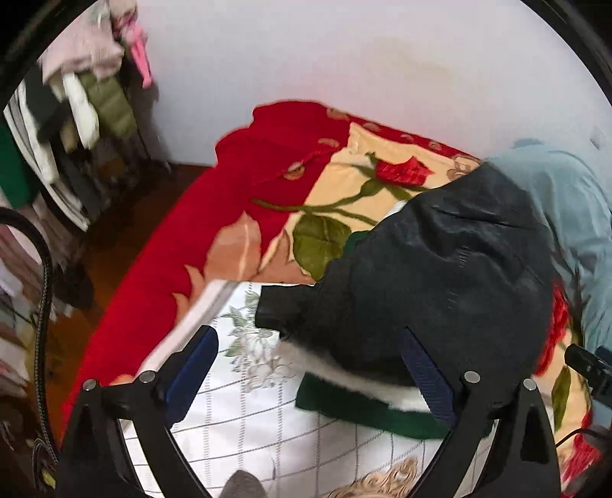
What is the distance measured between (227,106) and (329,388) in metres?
1.105

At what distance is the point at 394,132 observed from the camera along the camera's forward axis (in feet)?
2.312

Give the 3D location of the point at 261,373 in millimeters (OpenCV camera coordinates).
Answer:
(-71, 170, 320)

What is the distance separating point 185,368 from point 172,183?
1.493 metres

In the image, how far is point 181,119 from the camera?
0.976 metres

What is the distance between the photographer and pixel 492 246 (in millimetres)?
201

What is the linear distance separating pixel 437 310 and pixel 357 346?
8.6cm

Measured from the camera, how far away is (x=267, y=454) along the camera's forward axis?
0.817 ft

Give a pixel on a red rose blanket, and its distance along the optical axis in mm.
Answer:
(237, 214), 467 mm

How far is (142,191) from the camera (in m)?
1.205

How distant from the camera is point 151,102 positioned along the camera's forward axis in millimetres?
900

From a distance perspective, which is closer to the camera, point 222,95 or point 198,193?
point 198,193

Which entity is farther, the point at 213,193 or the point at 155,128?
the point at 155,128

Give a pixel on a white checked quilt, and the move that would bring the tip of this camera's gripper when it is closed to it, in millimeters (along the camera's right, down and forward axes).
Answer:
(244, 421), offset (-92, 201, 145)

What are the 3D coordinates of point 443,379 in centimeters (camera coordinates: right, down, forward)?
(5.2, 4.6, 7.1)

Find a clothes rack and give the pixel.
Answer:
[69, 126]

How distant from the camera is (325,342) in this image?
20.1 cm

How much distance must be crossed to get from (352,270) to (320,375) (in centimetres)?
11.1

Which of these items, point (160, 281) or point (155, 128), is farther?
point (155, 128)

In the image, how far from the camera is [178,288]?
37.4cm

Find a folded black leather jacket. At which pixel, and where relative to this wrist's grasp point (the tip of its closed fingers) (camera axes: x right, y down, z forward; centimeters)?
[432,276], offset (12.7, -1.8, 8.7)
